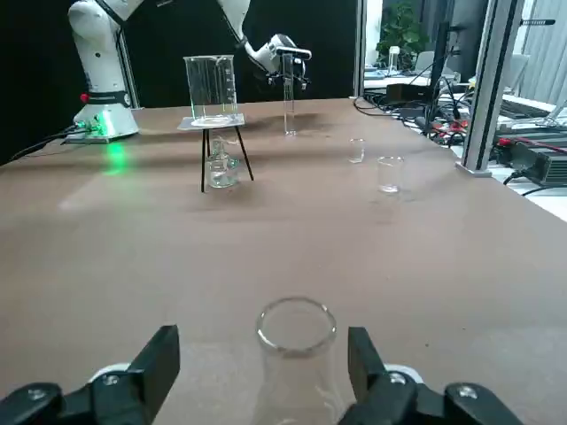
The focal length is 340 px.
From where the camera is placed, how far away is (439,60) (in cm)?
146.5

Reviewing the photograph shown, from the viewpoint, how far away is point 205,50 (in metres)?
1.681

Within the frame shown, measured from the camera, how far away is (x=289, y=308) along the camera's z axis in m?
0.363

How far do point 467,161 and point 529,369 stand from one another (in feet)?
1.748

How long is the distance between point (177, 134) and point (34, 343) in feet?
3.099

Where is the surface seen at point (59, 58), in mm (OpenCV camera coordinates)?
(-769, -531, 1163)

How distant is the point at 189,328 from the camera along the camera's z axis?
35.2 cm

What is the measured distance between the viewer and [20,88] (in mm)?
1008

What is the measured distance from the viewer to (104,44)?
102.5 centimetres

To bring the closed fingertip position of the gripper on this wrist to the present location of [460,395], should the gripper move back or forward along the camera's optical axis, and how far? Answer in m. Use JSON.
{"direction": "back", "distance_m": 0.064}

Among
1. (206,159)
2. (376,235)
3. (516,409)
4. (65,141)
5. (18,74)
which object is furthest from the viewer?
(65,141)

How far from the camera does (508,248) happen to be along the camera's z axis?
0.462 meters

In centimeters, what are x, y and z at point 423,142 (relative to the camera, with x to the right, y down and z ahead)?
(39.2, -20.3, 96.3)

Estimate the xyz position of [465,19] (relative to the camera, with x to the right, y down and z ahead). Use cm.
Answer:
(71.0, -76.6, 133.6)

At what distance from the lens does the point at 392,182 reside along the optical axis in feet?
2.144

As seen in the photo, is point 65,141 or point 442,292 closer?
point 442,292

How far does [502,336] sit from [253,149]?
0.766 metres

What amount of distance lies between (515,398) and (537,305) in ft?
0.448

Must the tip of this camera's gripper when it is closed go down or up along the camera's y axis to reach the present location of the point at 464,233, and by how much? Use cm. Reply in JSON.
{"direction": "up", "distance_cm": 2.6}

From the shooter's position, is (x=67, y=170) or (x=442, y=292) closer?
(x=442, y=292)

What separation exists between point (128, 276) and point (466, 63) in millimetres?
1425

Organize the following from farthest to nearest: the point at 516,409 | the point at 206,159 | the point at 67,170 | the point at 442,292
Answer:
the point at 67,170 > the point at 206,159 > the point at 442,292 > the point at 516,409

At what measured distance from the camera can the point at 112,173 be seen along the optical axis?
2.703 feet

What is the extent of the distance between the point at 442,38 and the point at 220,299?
1.546 meters

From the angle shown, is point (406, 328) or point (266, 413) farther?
point (406, 328)

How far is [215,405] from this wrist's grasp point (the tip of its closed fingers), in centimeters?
16.1

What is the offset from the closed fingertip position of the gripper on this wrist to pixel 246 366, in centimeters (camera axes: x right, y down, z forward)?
(-2.6, 8.2, 15.2)
